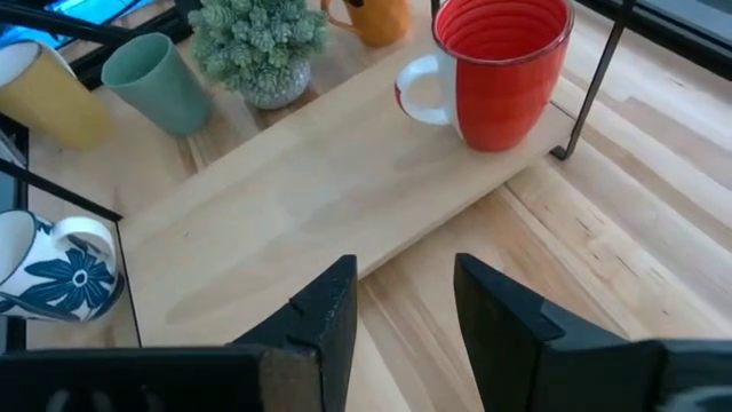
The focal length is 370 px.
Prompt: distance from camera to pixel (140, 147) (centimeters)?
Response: About 49.6 cm.

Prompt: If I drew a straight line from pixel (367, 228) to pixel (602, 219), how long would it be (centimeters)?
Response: About 19.8 cm.

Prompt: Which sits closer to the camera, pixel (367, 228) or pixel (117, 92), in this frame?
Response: Pixel (367, 228).

